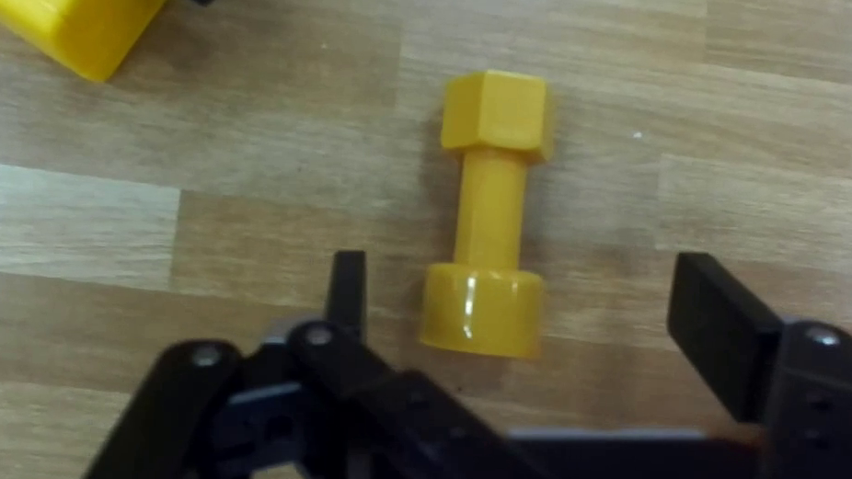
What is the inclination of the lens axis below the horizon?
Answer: ~83°
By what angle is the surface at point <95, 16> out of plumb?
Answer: ~0°
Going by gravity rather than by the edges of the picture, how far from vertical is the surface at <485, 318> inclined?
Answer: ~78°
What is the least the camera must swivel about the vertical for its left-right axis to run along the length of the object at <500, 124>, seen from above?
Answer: ~83°
